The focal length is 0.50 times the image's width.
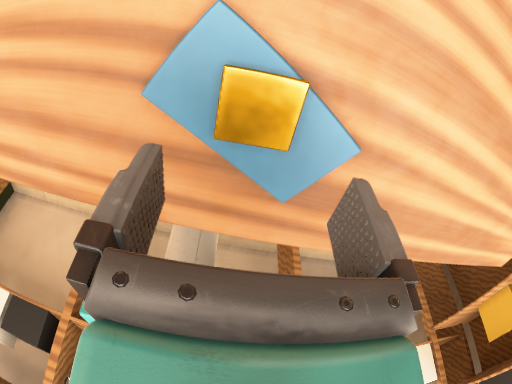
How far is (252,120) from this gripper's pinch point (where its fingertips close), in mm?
70

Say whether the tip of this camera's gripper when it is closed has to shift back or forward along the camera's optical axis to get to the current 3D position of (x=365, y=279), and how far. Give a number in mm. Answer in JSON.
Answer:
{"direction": "back", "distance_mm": 60}

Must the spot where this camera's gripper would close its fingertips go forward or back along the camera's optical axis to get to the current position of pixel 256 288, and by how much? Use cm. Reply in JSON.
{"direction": "back", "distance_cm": 6.8}

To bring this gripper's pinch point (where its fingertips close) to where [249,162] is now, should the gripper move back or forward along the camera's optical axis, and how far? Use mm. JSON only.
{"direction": "forward", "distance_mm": 80}

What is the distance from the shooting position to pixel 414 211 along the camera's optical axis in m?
0.264

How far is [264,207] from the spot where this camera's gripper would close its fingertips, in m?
0.129

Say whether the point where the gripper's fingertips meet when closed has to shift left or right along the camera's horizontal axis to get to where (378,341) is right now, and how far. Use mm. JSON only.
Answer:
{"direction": "right", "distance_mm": 35}

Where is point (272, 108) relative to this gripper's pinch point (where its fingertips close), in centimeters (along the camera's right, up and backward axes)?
(1.2, 5.7, -4.2)

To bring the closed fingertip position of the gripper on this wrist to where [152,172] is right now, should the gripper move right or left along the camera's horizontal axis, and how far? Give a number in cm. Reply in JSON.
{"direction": "left", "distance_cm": 4.4}

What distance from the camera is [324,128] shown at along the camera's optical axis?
0.616ft

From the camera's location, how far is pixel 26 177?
9.12 inches

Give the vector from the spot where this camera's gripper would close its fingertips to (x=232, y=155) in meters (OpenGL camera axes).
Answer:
(-0.019, 0.028, -0.075)

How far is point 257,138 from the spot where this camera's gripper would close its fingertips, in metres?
0.071

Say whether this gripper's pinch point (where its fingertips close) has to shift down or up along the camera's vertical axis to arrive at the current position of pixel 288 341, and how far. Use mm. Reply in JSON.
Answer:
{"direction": "down", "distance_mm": 38}

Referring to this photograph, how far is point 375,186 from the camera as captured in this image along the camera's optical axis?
0.238 meters

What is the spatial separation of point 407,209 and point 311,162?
146 millimetres

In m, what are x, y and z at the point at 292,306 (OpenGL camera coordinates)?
(0.009, -0.030, -0.061)

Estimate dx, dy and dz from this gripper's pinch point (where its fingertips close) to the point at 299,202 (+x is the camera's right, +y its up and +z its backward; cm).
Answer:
(4.4, -1.2, -12.3)

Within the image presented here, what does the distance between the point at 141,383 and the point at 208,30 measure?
0.174m

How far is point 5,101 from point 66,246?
4.808 ft
